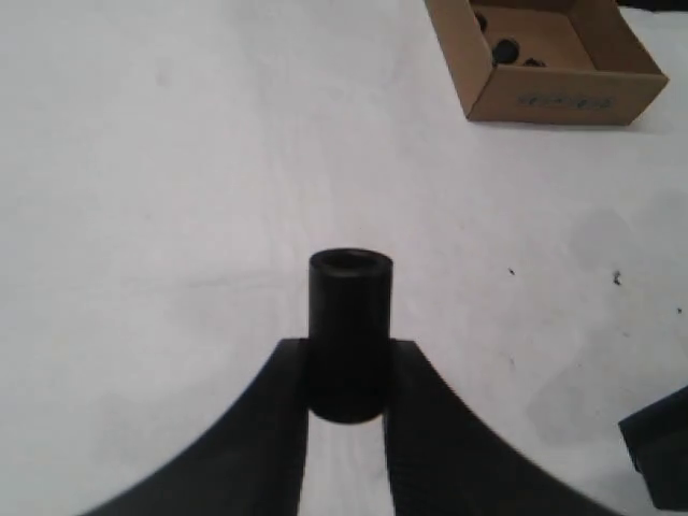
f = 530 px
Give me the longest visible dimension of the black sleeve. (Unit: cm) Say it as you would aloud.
four centimetres
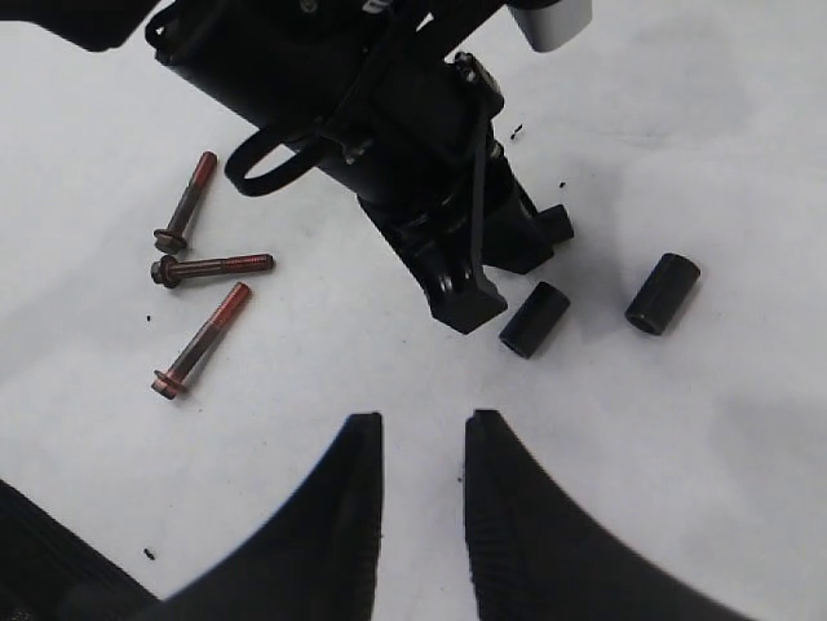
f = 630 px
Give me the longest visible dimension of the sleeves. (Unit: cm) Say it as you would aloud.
four centimetres
